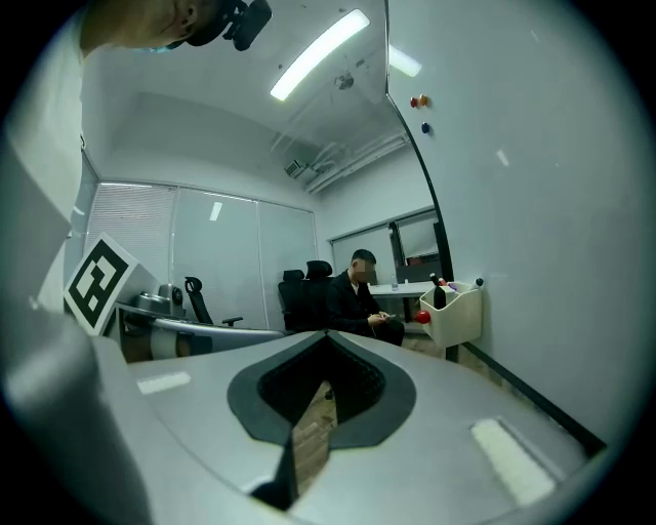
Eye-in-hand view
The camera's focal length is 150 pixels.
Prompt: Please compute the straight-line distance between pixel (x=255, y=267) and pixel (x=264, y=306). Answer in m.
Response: Approx. 0.58 m

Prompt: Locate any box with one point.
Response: (x=456, y=314)

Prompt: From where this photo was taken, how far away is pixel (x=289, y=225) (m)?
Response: Approx. 2.63 m

